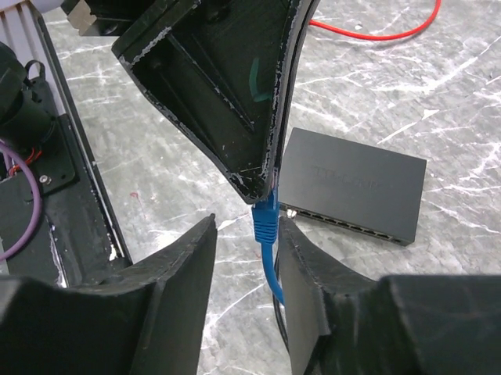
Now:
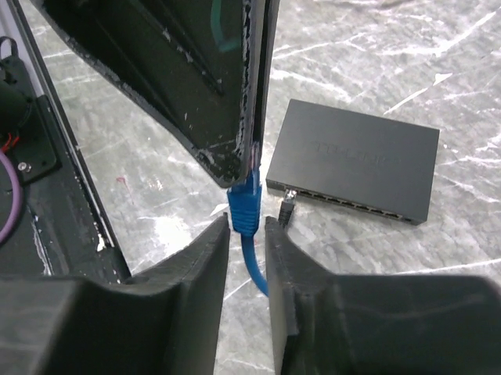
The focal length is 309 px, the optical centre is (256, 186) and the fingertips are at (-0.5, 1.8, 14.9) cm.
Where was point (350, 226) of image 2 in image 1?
[345, 245]
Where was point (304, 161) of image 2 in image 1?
[305, 184]
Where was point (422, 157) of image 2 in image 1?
[411, 184]
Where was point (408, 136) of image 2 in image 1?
[398, 164]
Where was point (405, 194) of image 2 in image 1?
[395, 217]
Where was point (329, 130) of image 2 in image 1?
[327, 156]
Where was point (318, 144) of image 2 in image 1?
[318, 169]
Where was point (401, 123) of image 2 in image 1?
[393, 152]
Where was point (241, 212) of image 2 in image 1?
[263, 224]
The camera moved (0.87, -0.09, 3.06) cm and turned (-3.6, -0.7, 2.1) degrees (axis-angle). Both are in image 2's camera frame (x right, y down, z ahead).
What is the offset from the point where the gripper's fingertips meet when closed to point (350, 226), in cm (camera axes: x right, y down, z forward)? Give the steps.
Same point in image 1: (345, 245)
Lens distortion: small
Without the rotation = (345, 245) rotated by (3.6, 0.7, -2.1) degrees = (350, 222)
Shift in y = 222 - 226 = -4 px, too small to triangulate
Depth by eye ~ 31.6 cm
Right of the camera = (x - centre x) * depth / focal length = (350 - 256) * 31.6 / 309 = 9.6 cm
Down from the camera = (y - centre y) * depth / focal length = (226 - 186) * 31.6 / 309 = 4.1 cm
From the fingertips = (right, down, depth) - fingertips = (9.6, 4.1, 31.6) - (-0.5, 1.8, 14.9) = (10.1, 2.3, 16.7) cm
Between the fingers? no
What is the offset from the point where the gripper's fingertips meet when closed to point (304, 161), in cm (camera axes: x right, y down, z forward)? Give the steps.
Same point in image 1: (305, 184)
Lens distortion: small
Without the rotation = (305, 184) rotated by (3.6, 0.7, -2.1) degrees = (309, 163)
Shift in x = 309 - 304 = 5 px, too small to triangulate
Depth by eye ~ 31.7 cm
Right of the camera = (x - centre x) * depth / focal length = (304 - 256) * 31.7 / 309 = 4.9 cm
Down from the camera = (y - centre y) * depth / focal length = (161 - 186) * 31.7 / 309 = -2.6 cm
From the fingertips = (right, down, depth) - fingertips = (4.9, -2.6, 31.7) - (-0.5, 1.8, 14.9) = (5.4, -4.4, 16.8) cm
Between the fingers? no
